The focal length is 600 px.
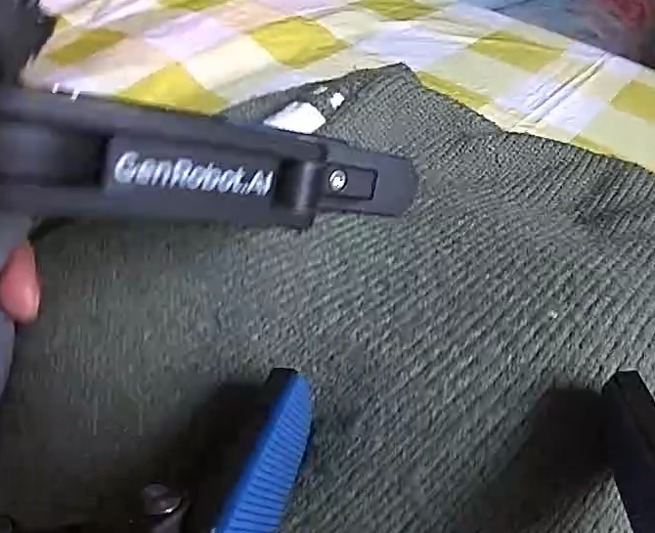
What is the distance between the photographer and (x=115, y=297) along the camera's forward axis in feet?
0.487

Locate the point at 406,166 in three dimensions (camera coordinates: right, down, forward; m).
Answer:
(0.023, -0.030, 0.177)

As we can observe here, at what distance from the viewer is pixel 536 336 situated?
12.8cm

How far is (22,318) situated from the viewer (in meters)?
0.140

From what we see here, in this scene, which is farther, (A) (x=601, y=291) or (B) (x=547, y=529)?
(A) (x=601, y=291)

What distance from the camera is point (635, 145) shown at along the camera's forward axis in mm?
311

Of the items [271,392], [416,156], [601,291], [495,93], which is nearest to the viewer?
[271,392]

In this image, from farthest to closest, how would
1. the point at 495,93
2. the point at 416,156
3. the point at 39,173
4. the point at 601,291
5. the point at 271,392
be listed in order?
the point at 495,93
the point at 416,156
the point at 601,291
the point at 271,392
the point at 39,173

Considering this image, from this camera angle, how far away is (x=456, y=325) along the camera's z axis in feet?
0.438

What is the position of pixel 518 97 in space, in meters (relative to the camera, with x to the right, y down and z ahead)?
(0.117, -0.105, 0.349)

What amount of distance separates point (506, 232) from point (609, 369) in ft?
0.178

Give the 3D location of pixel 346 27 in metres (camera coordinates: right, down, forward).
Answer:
(0.009, -0.173, 0.415)

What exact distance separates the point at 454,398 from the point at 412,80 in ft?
0.480

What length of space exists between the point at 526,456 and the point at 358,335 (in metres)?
0.046

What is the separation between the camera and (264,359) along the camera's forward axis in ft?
0.437

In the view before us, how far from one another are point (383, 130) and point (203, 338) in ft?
0.348

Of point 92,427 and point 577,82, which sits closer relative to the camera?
point 92,427

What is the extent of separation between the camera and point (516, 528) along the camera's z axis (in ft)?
0.330

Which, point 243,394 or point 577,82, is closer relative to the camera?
point 243,394

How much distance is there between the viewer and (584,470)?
106 millimetres

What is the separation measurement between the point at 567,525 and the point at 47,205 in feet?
0.354

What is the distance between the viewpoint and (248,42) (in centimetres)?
38.3

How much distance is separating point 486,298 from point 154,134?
84 mm
